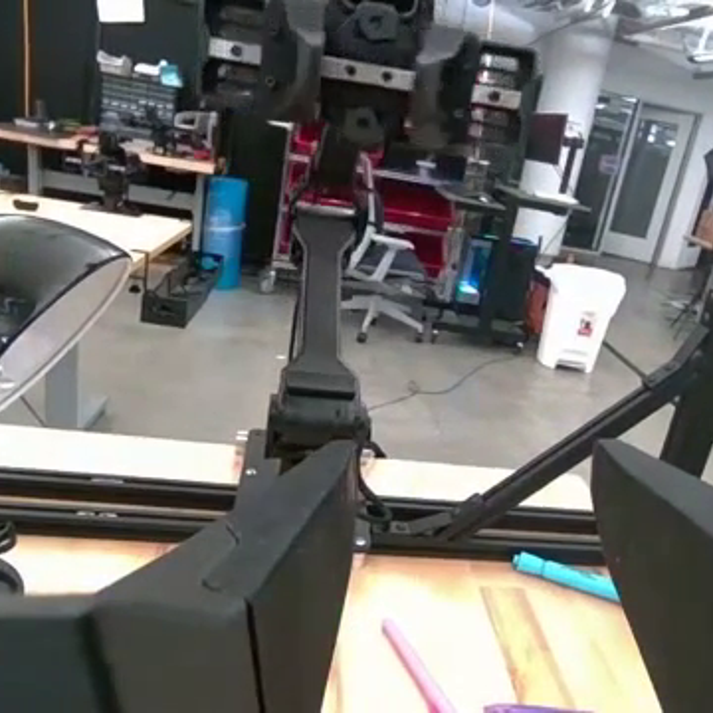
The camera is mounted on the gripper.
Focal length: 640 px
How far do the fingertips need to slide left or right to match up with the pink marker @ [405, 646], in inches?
Left 1.0 in.
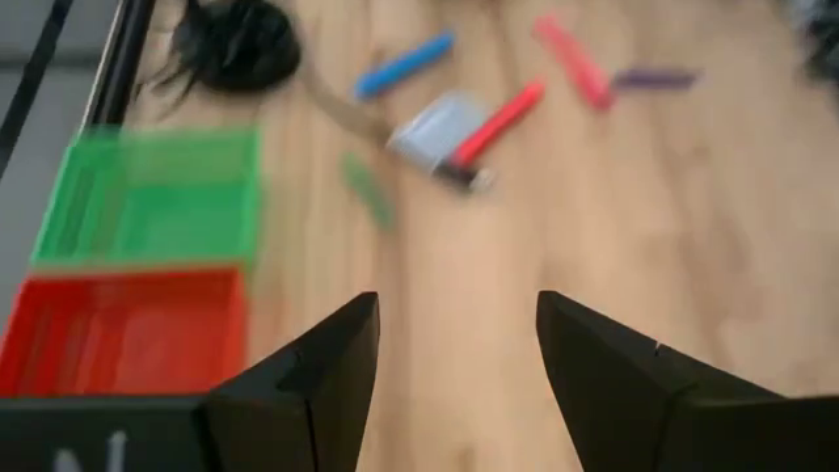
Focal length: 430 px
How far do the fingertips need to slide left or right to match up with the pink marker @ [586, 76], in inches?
Right 6.3 in.
